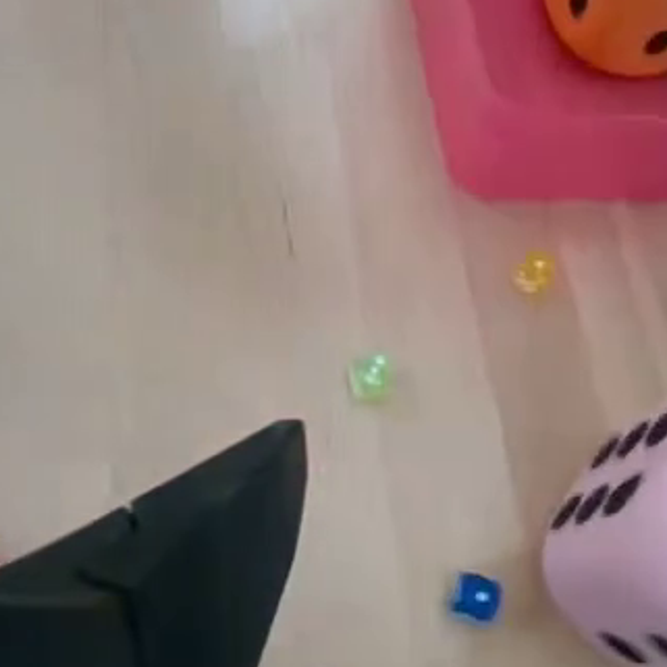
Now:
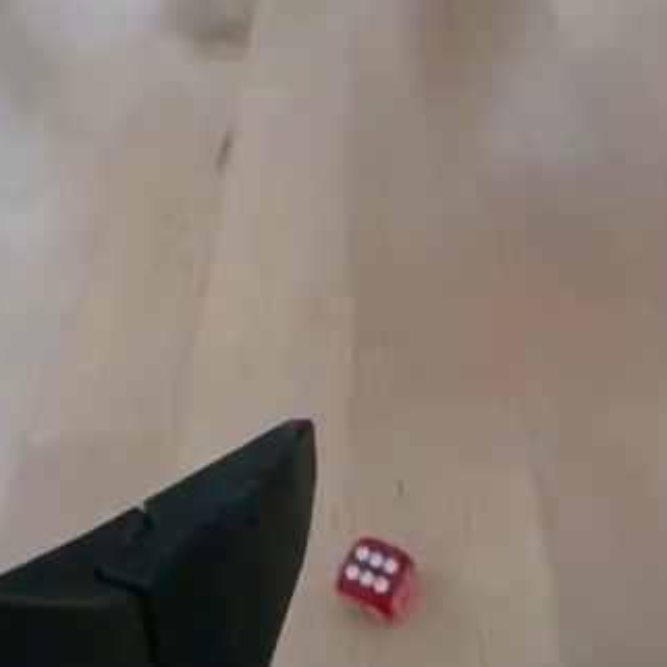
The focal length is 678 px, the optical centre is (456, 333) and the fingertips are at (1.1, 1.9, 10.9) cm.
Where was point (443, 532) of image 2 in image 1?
[25, 532]
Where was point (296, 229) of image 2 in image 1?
out of view
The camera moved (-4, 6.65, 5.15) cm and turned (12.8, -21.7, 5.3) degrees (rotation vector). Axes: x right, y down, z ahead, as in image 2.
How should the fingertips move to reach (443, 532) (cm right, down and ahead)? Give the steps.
Same point in image 1: (25, 532)
Lens distortion: small
With the camera's turn undone = (25, 532) rotated by (-12.8, 21.7, -5.3) degrees = (330, 695)
Shift in y = 695 - 532 = 163 px
Pixels from centre = 695 - 333 = 362 px
Depth = (focal length * move down - pixels from centre * move ahead) / shift = (678 * 6.65 - 362 * 5.15) / 163 = (4508.7 - 1864.3) / 163 = 2644.4 / 163 = 16.2 cm
Right of the camera = (x - centre x) * depth / focal length = (443 - 456) * 16.2 / 678 = -0.3 cm
Down from the camera = (y - centre y) * depth / focal length = (532 - 333) * 16.2 / 678 = 4.8 cm
Offset = (right, down, depth) - fingertips = (-0.3, 4.8, 16.2) - (1.1, 1.9, 10.9) = (-1.4, 2.9, 5.3) cm
Is that point where the fingertips would close? no
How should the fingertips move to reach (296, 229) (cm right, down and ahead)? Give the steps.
Same point in image 1: out of view, so can't triangulate
Estimated depth: about 23.5 cm
Right of the camera = (x - centre x) * depth / focal length = (296 - 456) * 23.5 / 678 = -5.5 cm
Down from the camera = (y - centre y) * depth / focal length = (229 - 333) * 23.5 / 678 = -3.6 cm
Offset = (right, down, depth) - fingertips = (-5.5, -3.6, 23.5) - (1.1, 1.9, 10.9) = (-6.6, -5.5, 12.6) cm
Is that point where the fingertips would close? no
